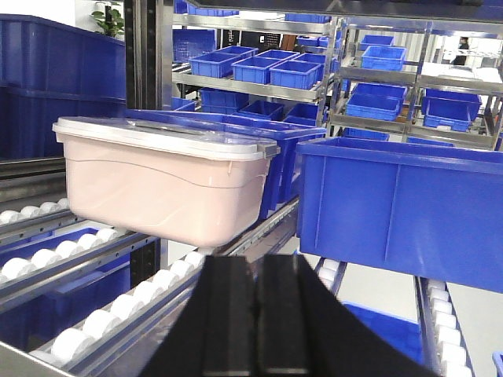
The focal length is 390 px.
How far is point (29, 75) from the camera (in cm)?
81.5
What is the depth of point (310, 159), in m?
0.561
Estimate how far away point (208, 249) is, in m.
0.545
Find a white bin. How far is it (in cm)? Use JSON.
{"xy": [161, 184], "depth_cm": 52.9}
